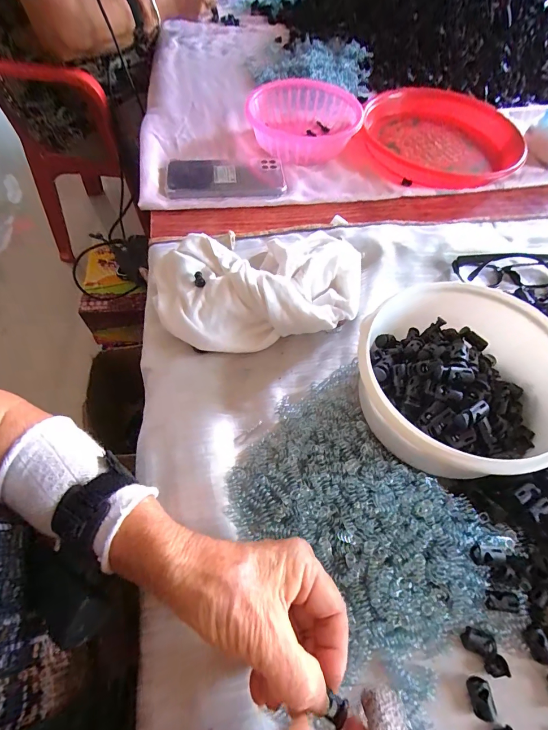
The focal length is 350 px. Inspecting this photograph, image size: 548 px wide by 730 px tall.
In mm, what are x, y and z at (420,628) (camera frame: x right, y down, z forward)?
(101, 182, 241)

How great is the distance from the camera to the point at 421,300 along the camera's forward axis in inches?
12.58

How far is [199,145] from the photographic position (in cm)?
63.3

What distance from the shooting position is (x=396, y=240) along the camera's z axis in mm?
437

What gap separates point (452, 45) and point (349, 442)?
79.7 cm

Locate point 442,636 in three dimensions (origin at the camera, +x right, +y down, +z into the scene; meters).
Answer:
(0.117, 0.188, 0.242)

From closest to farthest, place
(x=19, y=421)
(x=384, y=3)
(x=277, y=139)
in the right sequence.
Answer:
1. (x=19, y=421)
2. (x=277, y=139)
3. (x=384, y=3)

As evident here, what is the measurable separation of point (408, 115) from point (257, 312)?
58.4 centimetres

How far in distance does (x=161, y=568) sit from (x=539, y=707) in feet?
0.87

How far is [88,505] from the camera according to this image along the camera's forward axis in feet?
0.73

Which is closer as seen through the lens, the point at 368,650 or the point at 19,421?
the point at 368,650

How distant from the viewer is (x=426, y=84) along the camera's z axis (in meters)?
0.68

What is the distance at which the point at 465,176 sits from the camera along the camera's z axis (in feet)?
1.75

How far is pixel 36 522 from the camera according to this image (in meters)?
0.24

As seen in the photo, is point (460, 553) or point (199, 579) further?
point (460, 553)

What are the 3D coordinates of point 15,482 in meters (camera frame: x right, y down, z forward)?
(-0.176, 0.080, 0.238)

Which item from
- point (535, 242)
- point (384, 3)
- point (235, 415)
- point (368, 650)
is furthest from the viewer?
point (384, 3)

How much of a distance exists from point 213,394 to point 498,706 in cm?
30.2

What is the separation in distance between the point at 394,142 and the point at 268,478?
0.59 metres

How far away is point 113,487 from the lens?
0.23m

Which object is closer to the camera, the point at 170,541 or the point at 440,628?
the point at 170,541

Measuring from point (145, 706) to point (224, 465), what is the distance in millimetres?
156

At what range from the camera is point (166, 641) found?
0.24m
